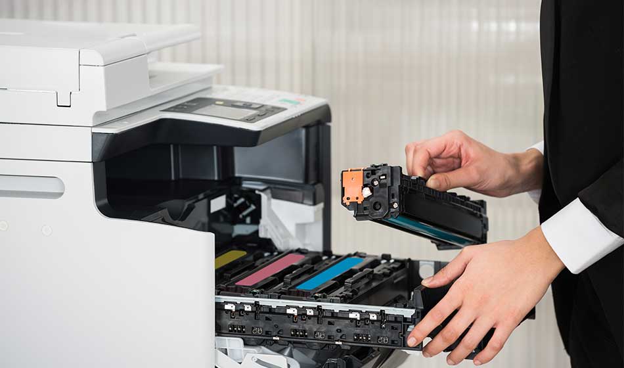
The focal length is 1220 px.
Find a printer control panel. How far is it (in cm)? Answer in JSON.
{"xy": [226, 109], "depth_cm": 171.8}
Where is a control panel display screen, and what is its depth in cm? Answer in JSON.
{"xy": [224, 112], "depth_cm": 169.8}
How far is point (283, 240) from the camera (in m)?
1.856
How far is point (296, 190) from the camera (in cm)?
186.3
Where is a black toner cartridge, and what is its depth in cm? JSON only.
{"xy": [414, 206], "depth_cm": 150.7}
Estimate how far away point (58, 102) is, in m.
1.515
